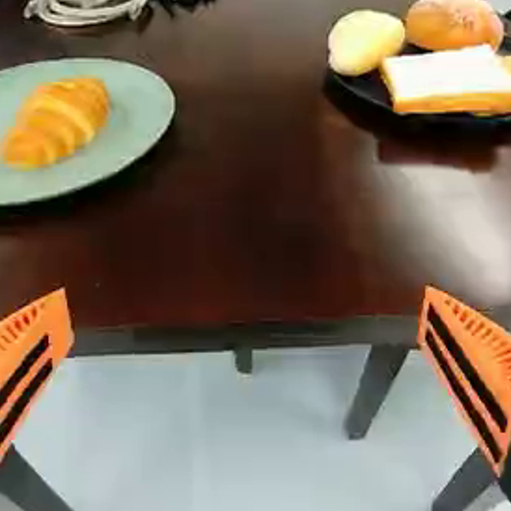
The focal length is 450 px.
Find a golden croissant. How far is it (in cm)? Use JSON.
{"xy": [58, 122], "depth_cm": 39.6}
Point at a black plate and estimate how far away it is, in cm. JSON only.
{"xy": [502, 118], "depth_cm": 41.9}
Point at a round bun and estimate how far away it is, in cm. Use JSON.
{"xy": [452, 23], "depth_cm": 48.4}
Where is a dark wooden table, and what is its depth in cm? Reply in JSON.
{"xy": [243, 207], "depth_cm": 35.6}
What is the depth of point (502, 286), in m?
0.29
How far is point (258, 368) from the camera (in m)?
0.99
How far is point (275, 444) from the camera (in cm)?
87.5
